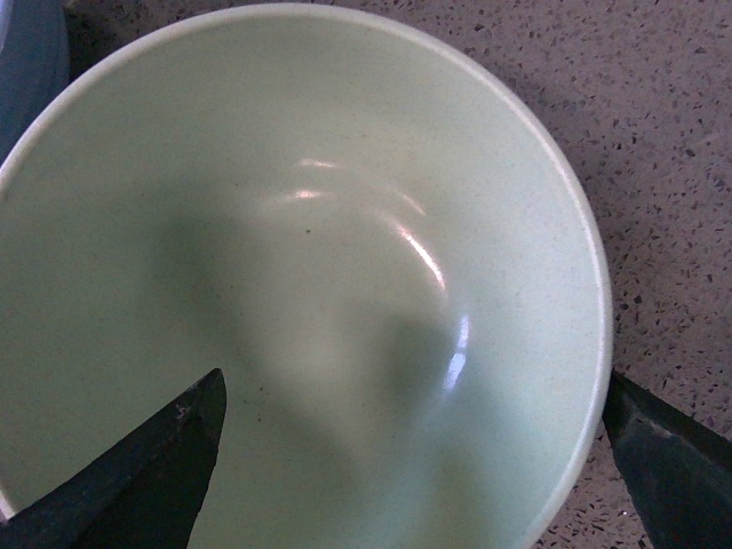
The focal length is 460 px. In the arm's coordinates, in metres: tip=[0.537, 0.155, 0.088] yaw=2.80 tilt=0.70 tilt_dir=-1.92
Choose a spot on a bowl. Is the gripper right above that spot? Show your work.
Bowl: at (295, 199)
Where the gripper would land: (390, 375)
Error right in the picture ≈ -0.031 m
Error up in the picture ≈ 0.056 m
Picture right, in the arm's axes = (cos(yaw), sin(yaw)) = (cos(2.80), sin(2.80)) = (-0.942, 0.335)
Picture up, in the arm's axes = (-sin(yaw), cos(yaw)) = (-0.335, -0.942)
Move = error right × picture right + error up × picture up = -0.031 × (-0.942, 0.335) + 0.056 × (-0.335, -0.942) = (0.010, -0.063) m
New position = tip + move = (0.537, 0.155) + (0.010, -0.063) = (0.547, 0.092) m
Length of the move = √(0.010² + (-0.063)²) = 0.064 m
Lined up (within 0.02 m)? 0.064 ≥ 0.02, so no
